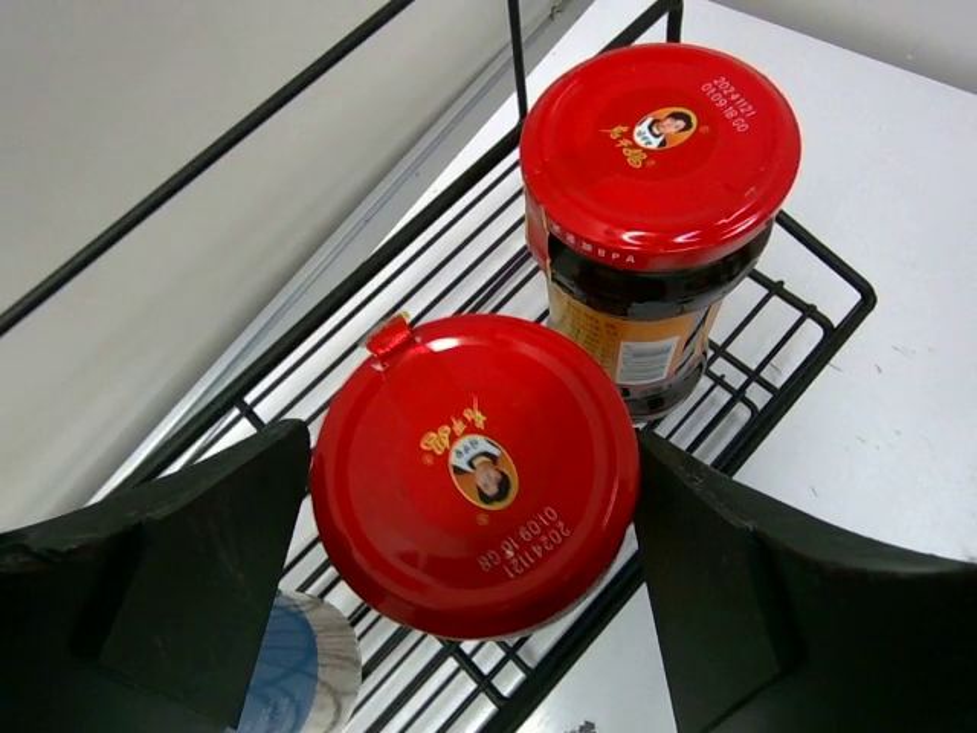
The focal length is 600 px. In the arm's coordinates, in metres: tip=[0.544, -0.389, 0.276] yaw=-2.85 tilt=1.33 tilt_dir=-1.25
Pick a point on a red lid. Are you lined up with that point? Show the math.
Red lid: at (477, 458)
Going straight down, the gripper lands at: (464, 439)
Gap right in the image ≈ 0.007 m
Gap up in the image ≈ -0.012 m
Image right, in the arm's axes = (cos(yaw), sin(yaw)) = (cos(-2.85), sin(-2.85)) = (-0.958, -0.287)
Image up, in the arm's axes = (-sin(yaw), cos(yaw)) = (0.287, -0.958)
Move = gap right * image right + gap up * image up = 0.007 * (-0.958, -0.287) + (-0.012) * (0.287, -0.958) = (-0.010, 0.009) m
New position = tip + move = (0.544, -0.389) + (-0.010, 0.009) = (0.534, -0.380) m
Distance to move = sqrt((-0.010)^2 + 0.009^2) = 0.013 m
Lined up (within 0.02 m)? 0.013 < 0.02, so yes
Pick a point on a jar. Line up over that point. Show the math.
Jar: at (660, 151)
Going straight down, the gripper lands at: (464, 439)
Gap right in the image ≈ 0.050 m
Gap up in the image ≈ 0.058 m
Image right, in the arm's axes = (cos(yaw), sin(yaw)) = (cos(-2.85), sin(-2.85)) = (-0.958, -0.287)
Image up, in the arm's axes = (-sin(yaw), cos(yaw)) = (0.287, -0.958)
Move = gap right * image right + gap up * image up = 0.050 * (-0.958, -0.287) + 0.058 * (0.287, -0.958) = (-0.031, -0.070) m
New position = tip + move = (0.544, -0.389) + (-0.031, -0.070) = (0.513, -0.459) m
Distance to move = sqrt((-0.031)^2 + (-0.070)^2) = 0.077 m
Lined up to begin with (within 0.02 m)? 0.077 >= 0.02, so no
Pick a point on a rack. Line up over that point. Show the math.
Rack: at (460, 258)
Going straight down, the gripper lands at: (464, 439)
Gap right in the image ≈ -0.048 m
Gap up in the image ≈ 0.227 m
Image right, in the arm's axes = (cos(yaw), sin(yaw)) = (cos(-2.85), sin(-2.85)) = (-0.958, -0.287)
Image up, in the arm's axes = (-sin(yaw), cos(yaw)) = (0.287, -0.958)
Move = gap right * image right + gap up * image up = -0.048 * (-0.958, -0.287) + 0.227 * (0.287, -0.958) = (0.111, -0.204) m
New position = tip + move = (0.544, -0.389) + (0.111, -0.204) = (0.655, -0.593) m
Distance to move = sqrt(0.111^2 + (-0.204)^2) = 0.232 m
Lined up to begin with (within 0.02 m)? 0.232 >= 0.02, so no
